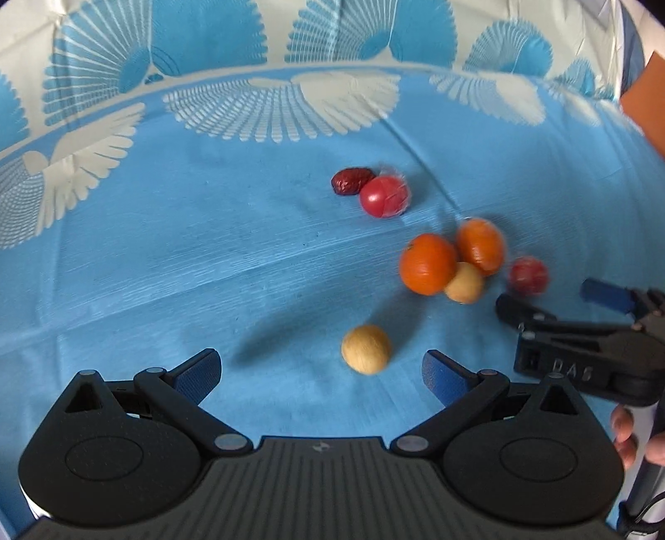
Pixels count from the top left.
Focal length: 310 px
If someone pokes the left side of the wrapped red fruit at (529, 275) from the camera's perspective, does it slide farther or closer with respect to the dark red date?
farther
Placing cropped thumbnails of the tan round fruit at (366, 350) and the wrapped red fruit at (529, 275) side by side in their original left-to-right order, which would be at the right end, the wrapped red fruit at (529, 275) or the tan round fruit at (366, 350)?
the wrapped red fruit
If a banner gradually covered the image from the bottom up, which of the tan round fruit at (366, 350) or the dark red date would be hidden first?
the tan round fruit
